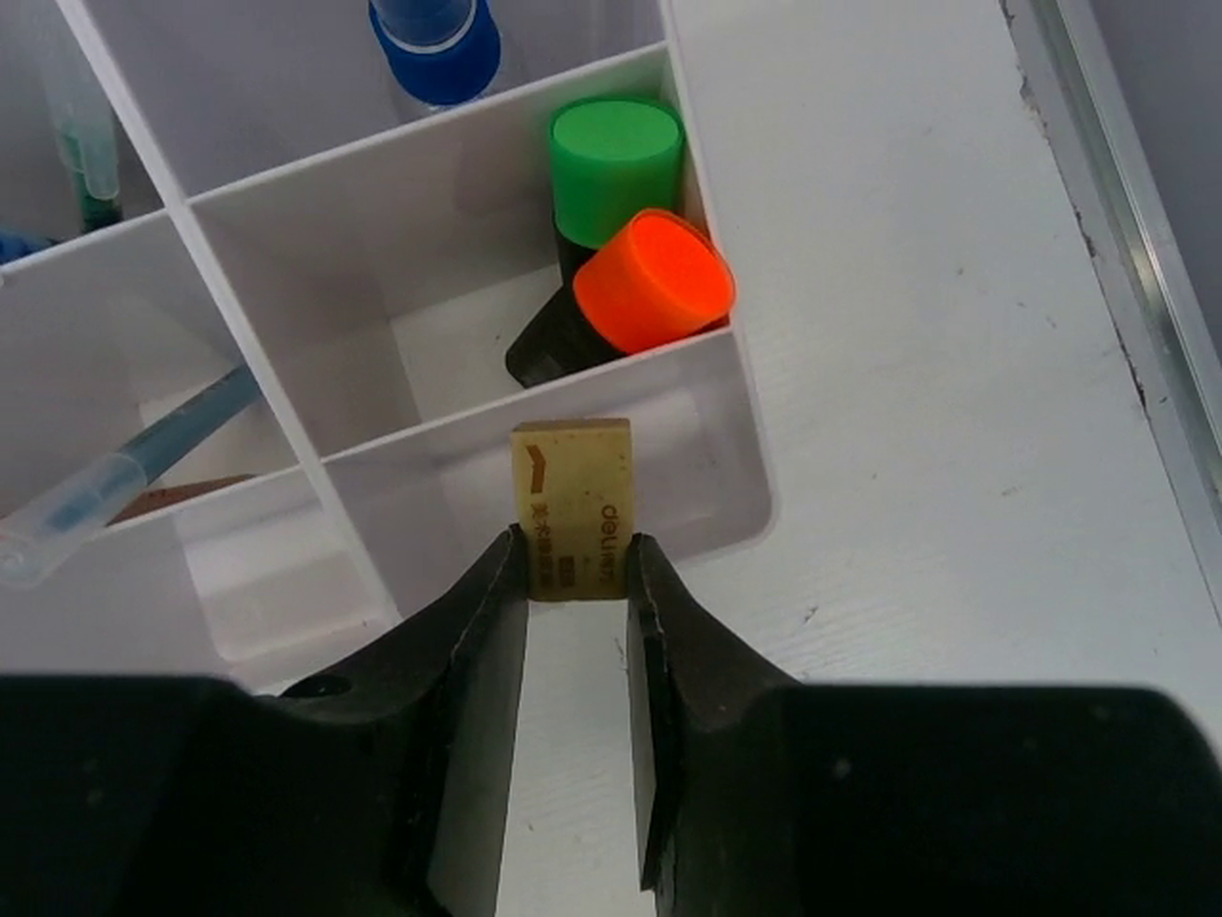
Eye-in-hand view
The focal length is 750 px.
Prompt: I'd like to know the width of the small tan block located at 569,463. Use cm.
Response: approx. 2.2cm

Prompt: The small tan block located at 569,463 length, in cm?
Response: approx. 3.5cm

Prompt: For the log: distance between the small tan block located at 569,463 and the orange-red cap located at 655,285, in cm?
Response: approx. 3.8cm

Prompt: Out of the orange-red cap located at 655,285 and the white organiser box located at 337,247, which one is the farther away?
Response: the white organiser box

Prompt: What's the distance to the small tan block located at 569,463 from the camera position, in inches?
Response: approx. 5.7in

